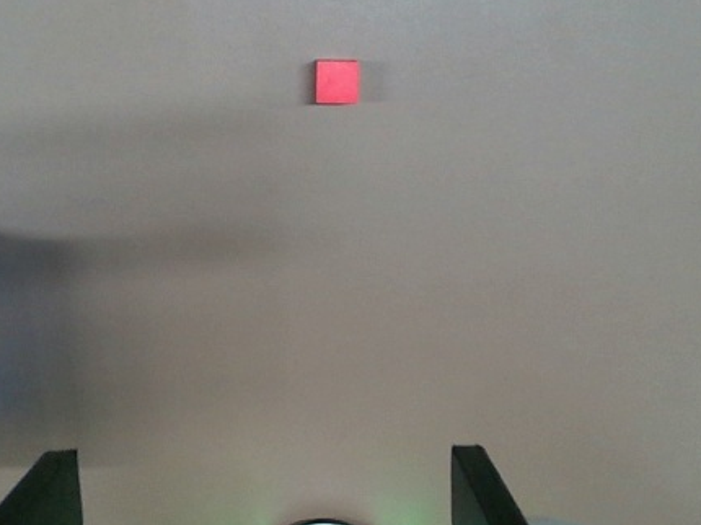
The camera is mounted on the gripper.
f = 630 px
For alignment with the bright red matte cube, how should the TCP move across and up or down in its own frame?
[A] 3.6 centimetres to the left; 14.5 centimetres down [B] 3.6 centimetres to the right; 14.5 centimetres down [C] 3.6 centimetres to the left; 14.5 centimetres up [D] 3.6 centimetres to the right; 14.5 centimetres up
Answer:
[D]
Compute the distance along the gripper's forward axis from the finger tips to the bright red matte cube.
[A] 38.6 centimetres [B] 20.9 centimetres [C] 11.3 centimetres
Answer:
[A]
